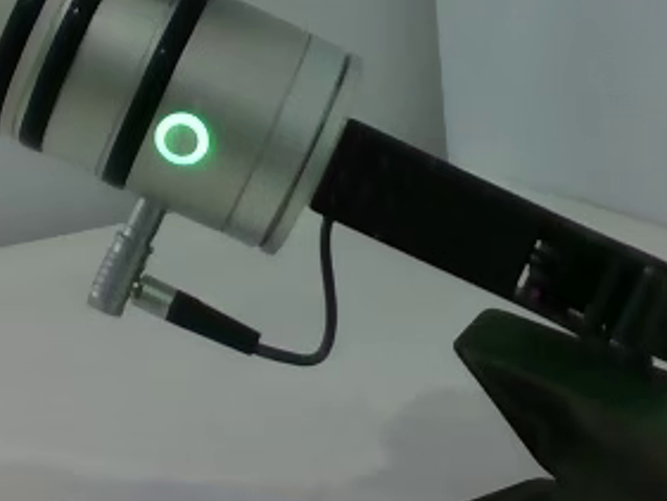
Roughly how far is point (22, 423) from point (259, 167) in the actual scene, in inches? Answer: 10.2 inches
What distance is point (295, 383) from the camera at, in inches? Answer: 22.8 inches
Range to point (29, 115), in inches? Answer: 13.1 inches
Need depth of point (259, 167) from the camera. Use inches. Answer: 13.2 inches
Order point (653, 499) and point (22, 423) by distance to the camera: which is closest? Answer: point (653, 499)
